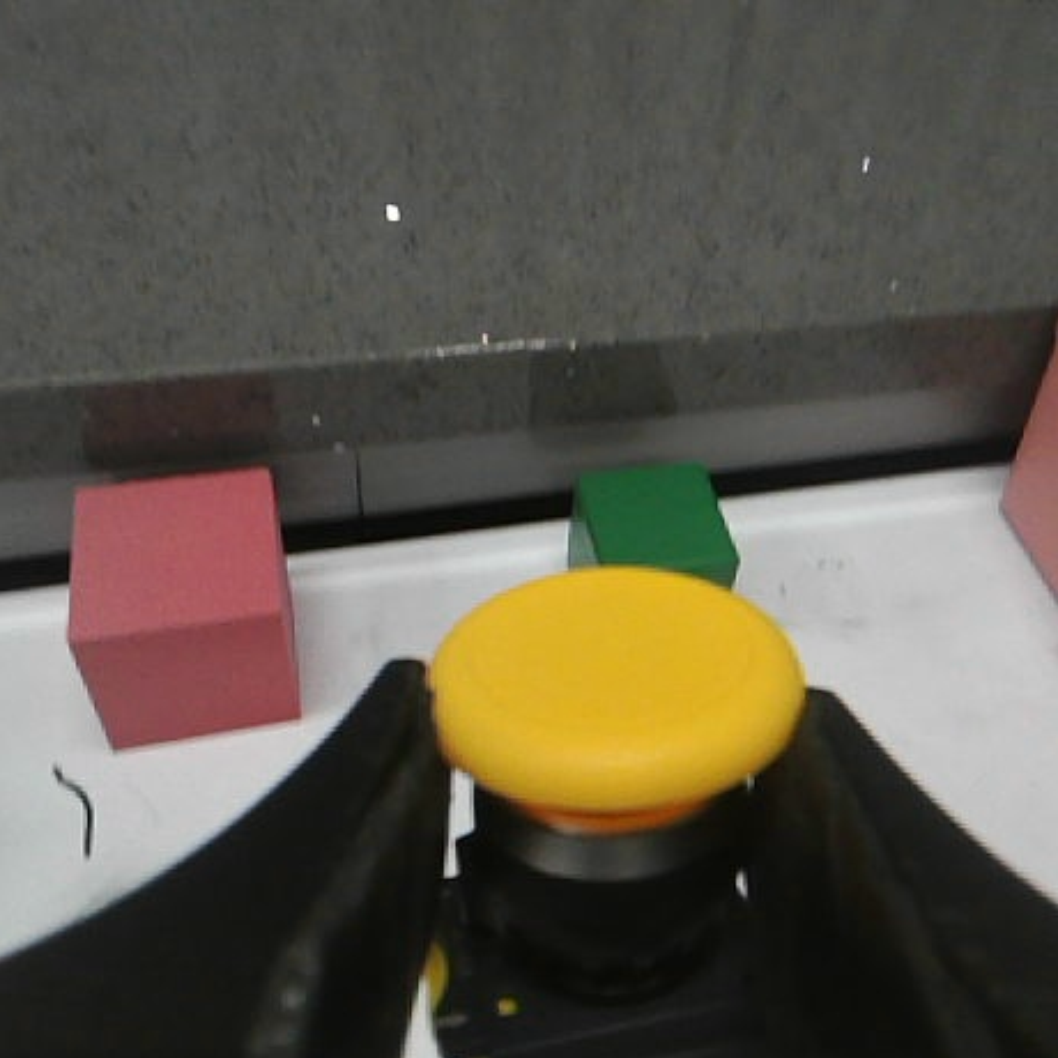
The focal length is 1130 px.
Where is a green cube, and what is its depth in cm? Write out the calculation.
Pixel: (652, 516)
Opposite edges: (577, 508), (725, 528)
Apparent span = sqrt((725 - 577)**2 + (528 - 508)**2) = 149 px
True span ~ 5.2 cm
Depth = focal length * true span / apparent span = 1130 * 5.2 / 149 = 39.4 cm
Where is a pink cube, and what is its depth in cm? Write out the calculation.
Pixel: (182, 642)
Opposite edges: (160, 478), (194, 734)
Apparent span = sqrt((194 - 160)**2 + (734 - 478)**2) = 258 px
True span ~ 8.3 cm
Depth = focal length * true span / apparent span = 1130 * 8.3 / 258 = 36.4 cm
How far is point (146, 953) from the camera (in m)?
0.067
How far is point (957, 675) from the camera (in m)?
0.420
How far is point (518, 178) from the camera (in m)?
0.447
